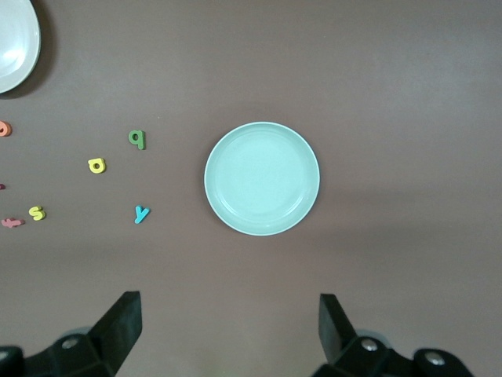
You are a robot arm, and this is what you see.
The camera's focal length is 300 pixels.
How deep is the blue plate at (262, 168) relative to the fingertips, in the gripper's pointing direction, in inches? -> About 15.2 in along the axis.
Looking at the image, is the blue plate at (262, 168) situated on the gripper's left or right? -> I'm going with right.
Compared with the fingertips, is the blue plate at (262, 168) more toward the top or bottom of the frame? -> The blue plate at (262, 168) is nearer the top of the frame than the fingertips.
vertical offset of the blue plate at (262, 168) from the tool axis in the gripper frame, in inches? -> Go 2.1 in up.
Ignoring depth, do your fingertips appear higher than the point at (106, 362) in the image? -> Yes.
